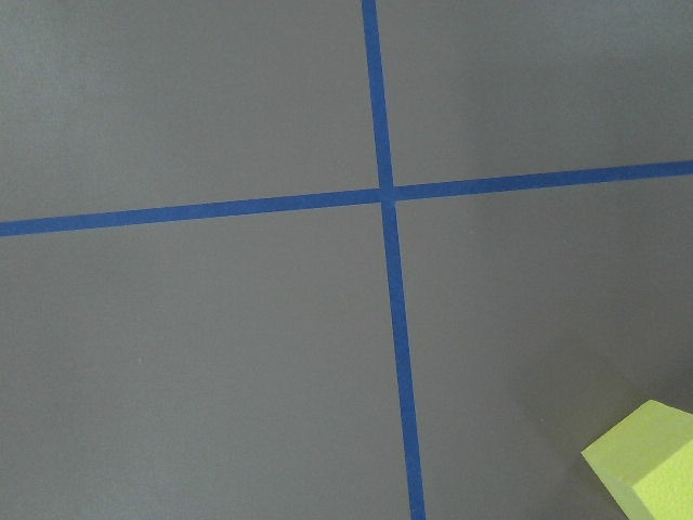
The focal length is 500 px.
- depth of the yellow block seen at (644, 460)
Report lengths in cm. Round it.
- 29 cm.
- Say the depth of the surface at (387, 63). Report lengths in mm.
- 349 mm.
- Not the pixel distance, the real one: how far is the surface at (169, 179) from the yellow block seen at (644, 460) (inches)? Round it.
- 14 in.
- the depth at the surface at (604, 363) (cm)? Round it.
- 34 cm.
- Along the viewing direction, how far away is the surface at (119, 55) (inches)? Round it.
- 14 in.
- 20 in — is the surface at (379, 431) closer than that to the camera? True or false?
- True.
